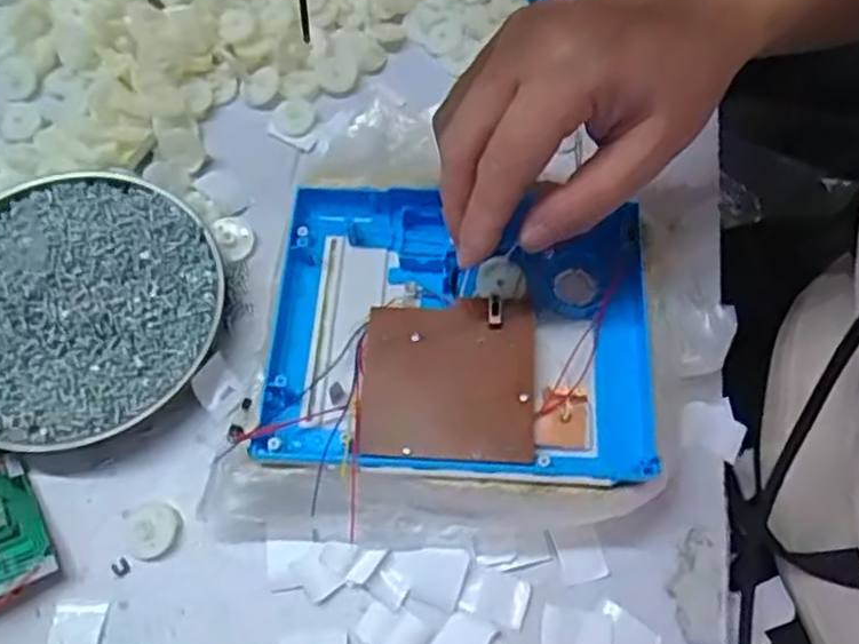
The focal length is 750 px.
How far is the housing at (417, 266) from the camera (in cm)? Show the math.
Edges: (269, 343), (649, 341)
Physical size ≈ 16.8 cm
Size in the image = √((649 - 269)² + (343 - 341)²) = 380 px
Distance = focal length × physical size / size in the image = 750 × 16.8 / 380 = 33.2 cm
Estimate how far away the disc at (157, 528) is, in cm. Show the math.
Edges: (154, 502), (154, 560)
Physical size ≈ 2.5 cm
Size in the image = 560 - 502 = 58 px
Distance = focal length × physical size / size in the image = 750 × 2.5 / 58 = 32.3 cm
